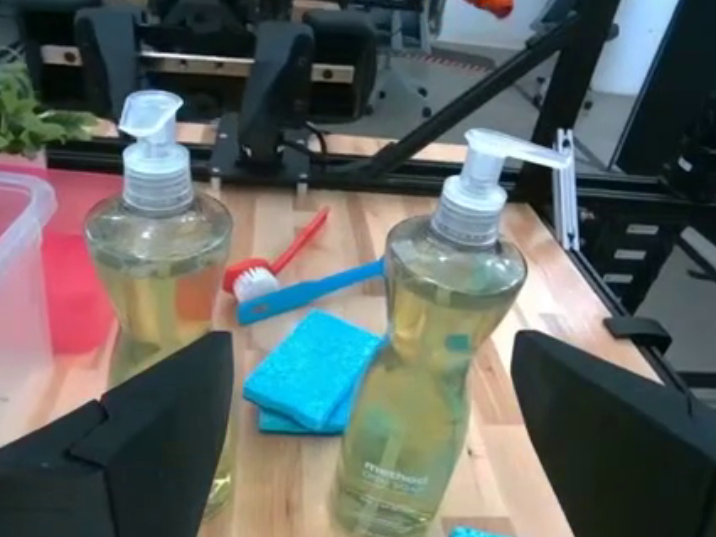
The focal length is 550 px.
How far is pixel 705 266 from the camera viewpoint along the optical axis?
7.935 feet

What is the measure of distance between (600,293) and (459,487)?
1.023ft

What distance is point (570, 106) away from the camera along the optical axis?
668 millimetres

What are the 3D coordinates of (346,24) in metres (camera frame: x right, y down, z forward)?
(-0.007, -0.138, 0.306)

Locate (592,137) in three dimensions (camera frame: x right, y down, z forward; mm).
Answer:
(1454, -821, 3468)

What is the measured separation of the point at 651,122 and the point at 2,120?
120.46 inches

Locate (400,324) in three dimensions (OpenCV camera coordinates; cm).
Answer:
(1.9, 2.5, 24.8)

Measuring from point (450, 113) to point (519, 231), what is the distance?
0.167 m

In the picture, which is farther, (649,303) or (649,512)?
(649,303)

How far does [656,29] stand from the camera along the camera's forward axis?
3331 millimetres

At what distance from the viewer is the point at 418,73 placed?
3.819 m

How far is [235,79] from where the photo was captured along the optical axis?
30.7 centimetres

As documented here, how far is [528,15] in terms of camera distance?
3.847 meters

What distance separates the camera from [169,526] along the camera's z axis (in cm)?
7.5

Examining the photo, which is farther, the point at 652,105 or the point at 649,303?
the point at 652,105

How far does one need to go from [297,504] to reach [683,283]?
2411mm

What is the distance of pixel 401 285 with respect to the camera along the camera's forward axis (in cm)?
23.7

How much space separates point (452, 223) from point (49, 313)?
316 mm

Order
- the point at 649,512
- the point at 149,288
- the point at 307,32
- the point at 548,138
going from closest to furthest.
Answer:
the point at 649,512 < the point at 149,288 < the point at 307,32 < the point at 548,138

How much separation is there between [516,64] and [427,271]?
495 mm

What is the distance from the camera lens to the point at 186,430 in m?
0.079

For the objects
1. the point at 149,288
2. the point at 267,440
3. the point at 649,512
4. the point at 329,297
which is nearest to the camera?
the point at 649,512

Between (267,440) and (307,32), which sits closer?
(307,32)
